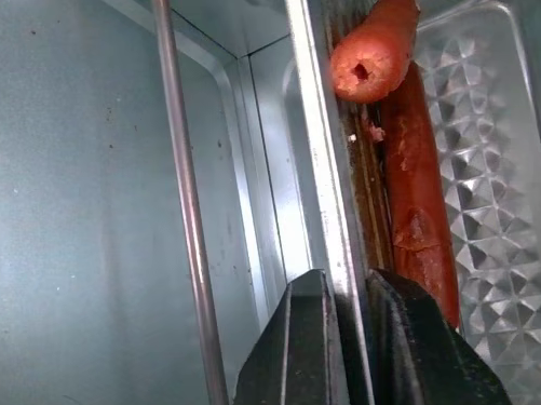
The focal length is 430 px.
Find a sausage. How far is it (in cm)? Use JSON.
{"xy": [368, 63], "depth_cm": 9.9}
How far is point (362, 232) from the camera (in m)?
0.100
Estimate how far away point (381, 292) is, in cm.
8.2
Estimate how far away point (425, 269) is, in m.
0.125
